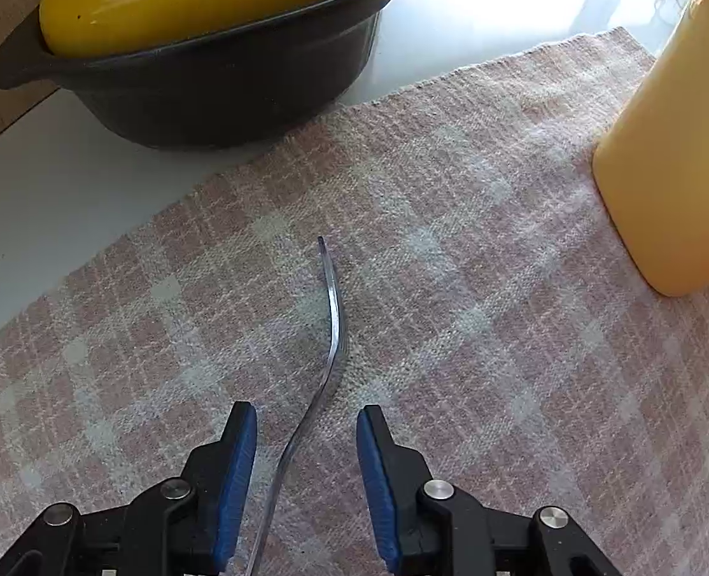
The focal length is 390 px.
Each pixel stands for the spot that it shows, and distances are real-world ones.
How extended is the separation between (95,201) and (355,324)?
136 millimetres

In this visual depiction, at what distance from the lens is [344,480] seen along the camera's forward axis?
0.418 feet

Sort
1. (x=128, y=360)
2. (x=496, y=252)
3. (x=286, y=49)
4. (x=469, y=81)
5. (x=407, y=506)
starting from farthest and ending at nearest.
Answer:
1. (x=469, y=81)
2. (x=496, y=252)
3. (x=128, y=360)
4. (x=286, y=49)
5. (x=407, y=506)

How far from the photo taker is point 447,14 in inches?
8.67

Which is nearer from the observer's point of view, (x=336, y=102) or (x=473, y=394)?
(x=473, y=394)

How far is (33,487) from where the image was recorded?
0.363 ft

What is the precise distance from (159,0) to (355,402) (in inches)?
5.99

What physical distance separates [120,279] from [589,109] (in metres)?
0.275

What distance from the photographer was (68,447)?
11.9 centimetres

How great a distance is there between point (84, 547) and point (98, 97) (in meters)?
0.147

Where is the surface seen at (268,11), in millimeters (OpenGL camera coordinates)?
(-23, 88, -100)

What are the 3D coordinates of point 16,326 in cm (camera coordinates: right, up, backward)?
(-15.5, -1.5, -13.2)

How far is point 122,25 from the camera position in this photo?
88 millimetres

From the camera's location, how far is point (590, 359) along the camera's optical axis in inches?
5.87

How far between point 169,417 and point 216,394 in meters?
0.021

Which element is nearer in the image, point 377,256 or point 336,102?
point 377,256

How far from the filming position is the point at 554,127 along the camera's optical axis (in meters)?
0.187

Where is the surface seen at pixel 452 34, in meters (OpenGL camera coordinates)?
(0.068, 0.163, -0.211)

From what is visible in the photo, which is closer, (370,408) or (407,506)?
(407,506)

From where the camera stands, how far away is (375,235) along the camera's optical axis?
0.157 m

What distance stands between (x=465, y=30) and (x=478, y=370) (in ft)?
0.710

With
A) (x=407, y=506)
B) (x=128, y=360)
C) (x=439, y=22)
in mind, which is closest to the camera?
(x=407, y=506)

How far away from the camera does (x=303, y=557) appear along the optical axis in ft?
0.384
